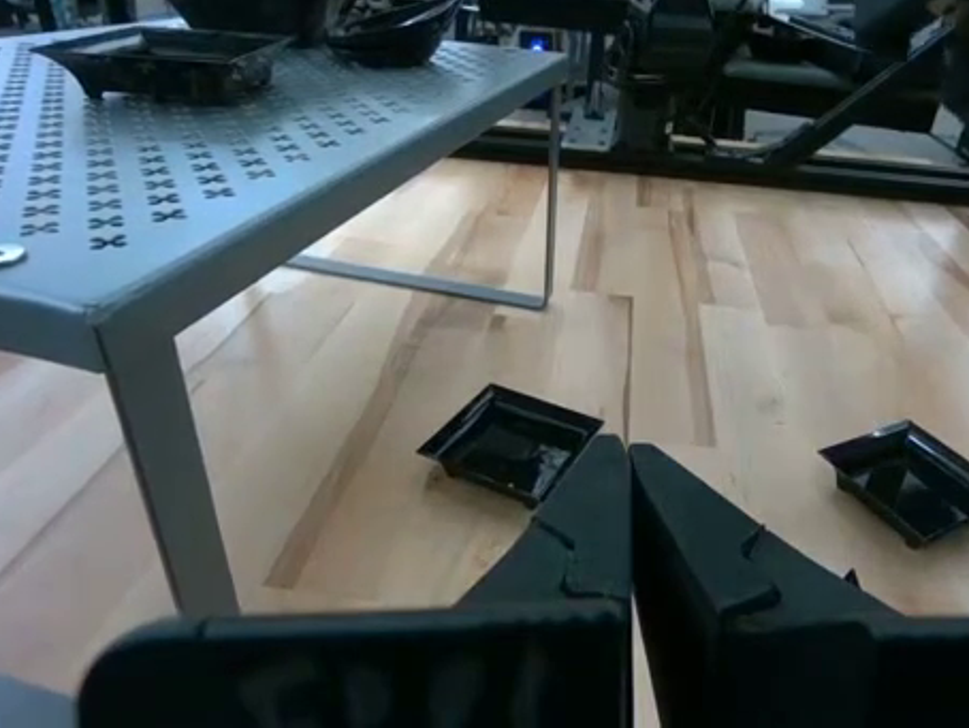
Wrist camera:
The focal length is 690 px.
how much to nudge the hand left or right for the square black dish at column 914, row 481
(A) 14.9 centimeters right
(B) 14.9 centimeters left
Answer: A
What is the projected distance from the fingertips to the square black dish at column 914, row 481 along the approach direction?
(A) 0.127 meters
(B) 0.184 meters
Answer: B
